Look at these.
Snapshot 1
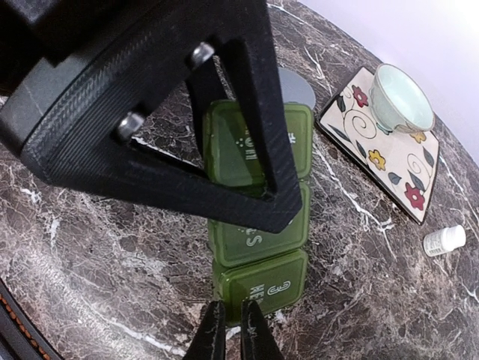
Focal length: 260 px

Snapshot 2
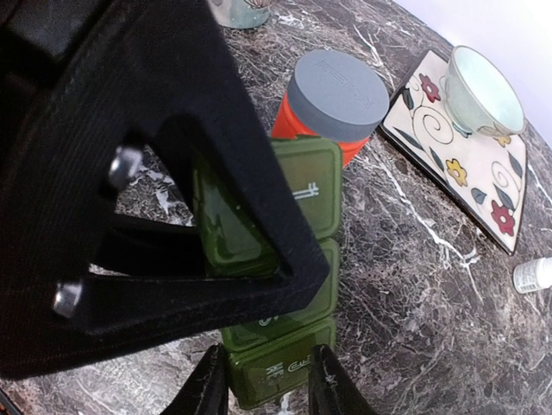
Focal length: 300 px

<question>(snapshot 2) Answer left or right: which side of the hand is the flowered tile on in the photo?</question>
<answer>right</answer>
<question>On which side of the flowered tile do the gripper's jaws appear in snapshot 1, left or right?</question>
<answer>left</answer>
